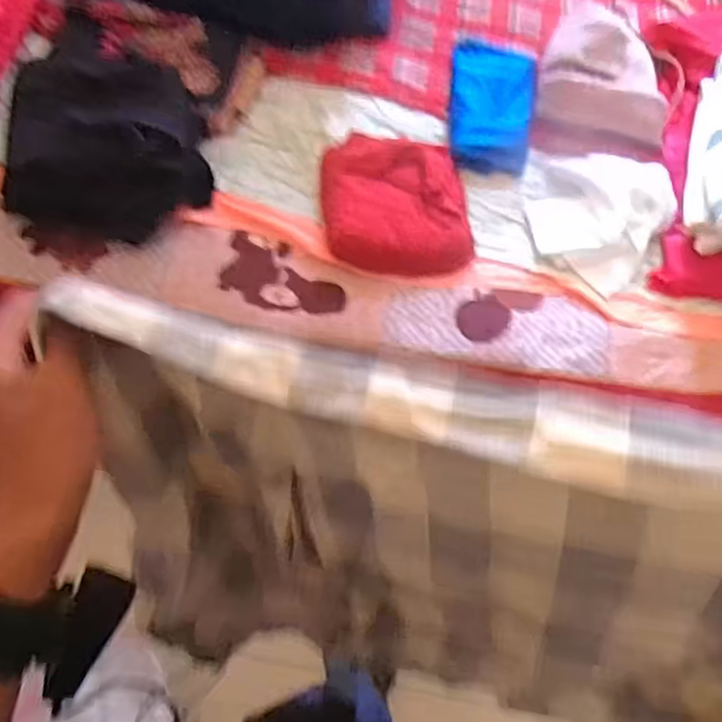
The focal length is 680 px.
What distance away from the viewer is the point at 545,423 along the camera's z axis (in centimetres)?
30.4

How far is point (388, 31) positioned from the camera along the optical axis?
52.87 inches

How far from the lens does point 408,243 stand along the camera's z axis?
1092mm

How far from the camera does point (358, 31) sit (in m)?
1.34

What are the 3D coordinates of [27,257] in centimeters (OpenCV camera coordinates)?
(-54.0, -16.8, 110.7)

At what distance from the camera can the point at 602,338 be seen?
1104 millimetres

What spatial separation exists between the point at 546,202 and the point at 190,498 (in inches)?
36.04

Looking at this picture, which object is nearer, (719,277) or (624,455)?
(624,455)

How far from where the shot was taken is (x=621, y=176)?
116.6 cm

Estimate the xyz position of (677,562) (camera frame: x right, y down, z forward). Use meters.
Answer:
(0.160, 0.102, 0.346)

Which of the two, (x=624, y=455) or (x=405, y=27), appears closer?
(x=624, y=455)

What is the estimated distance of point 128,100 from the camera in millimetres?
1148

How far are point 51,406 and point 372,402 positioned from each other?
0.527 feet

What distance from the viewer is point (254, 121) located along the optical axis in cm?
121.8

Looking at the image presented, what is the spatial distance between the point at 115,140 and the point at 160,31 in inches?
12.83

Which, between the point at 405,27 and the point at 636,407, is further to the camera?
the point at 405,27

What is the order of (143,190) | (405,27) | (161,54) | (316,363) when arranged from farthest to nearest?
(405,27), (161,54), (143,190), (316,363)

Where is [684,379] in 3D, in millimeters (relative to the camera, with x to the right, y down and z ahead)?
(514, 30, 1083)

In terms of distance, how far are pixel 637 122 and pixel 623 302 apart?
0.33 m

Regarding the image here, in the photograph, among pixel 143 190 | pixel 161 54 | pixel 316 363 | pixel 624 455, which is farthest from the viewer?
pixel 161 54

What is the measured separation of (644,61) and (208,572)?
1.25 m

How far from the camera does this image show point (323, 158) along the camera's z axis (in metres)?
1.19

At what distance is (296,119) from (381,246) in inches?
12.90
